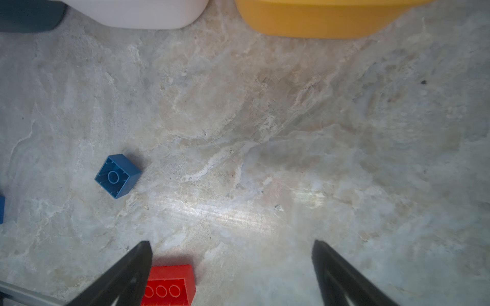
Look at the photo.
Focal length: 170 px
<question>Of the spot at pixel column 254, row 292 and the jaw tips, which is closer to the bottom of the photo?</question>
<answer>the spot at pixel column 254, row 292</answer>
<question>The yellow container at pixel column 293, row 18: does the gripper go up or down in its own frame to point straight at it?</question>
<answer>up</answer>
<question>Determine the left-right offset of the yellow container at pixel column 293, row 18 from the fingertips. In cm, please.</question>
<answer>4.4 cm right</answer>
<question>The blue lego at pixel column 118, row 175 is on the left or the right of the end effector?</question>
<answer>left</answer>
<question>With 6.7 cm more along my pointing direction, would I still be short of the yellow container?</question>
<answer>yes</answer>
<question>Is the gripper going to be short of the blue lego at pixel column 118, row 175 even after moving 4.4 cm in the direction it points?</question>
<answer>yes</answer>
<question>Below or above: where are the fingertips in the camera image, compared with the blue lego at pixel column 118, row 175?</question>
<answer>below</answer>
